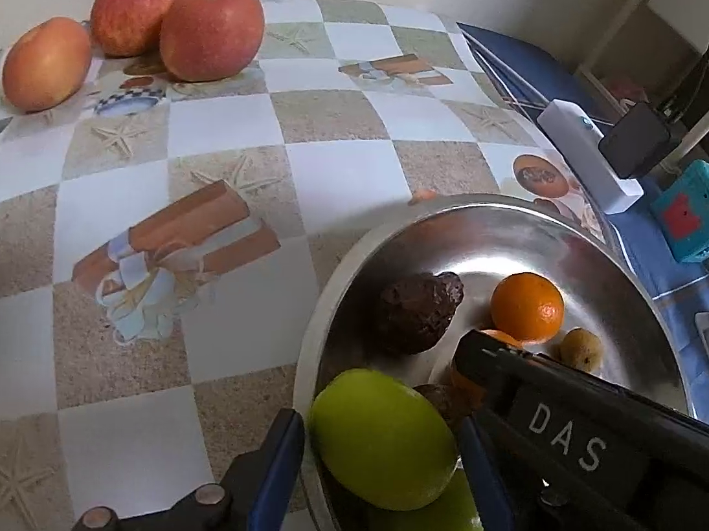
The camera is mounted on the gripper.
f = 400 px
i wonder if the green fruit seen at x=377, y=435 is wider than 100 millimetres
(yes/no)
No.

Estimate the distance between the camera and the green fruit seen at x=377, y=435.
106 millimetres.

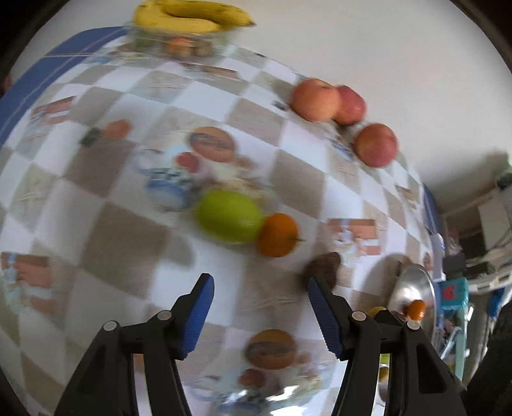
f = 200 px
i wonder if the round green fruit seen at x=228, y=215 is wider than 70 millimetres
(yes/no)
No.

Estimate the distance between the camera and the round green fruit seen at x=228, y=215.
133 millimetres.

